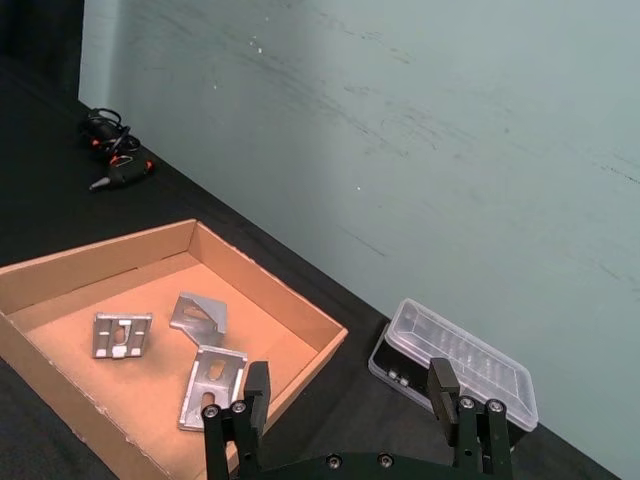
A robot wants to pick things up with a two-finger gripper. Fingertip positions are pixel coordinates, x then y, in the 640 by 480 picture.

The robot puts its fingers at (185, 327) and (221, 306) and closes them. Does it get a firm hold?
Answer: Yes

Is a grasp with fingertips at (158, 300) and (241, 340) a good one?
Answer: Yes

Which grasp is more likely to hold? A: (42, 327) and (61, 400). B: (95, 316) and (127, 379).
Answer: B

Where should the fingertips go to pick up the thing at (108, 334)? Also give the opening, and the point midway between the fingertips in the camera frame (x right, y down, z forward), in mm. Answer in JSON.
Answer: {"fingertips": [[75, 349], [153, 341]], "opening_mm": 51, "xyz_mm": [-144, 75, 279]}

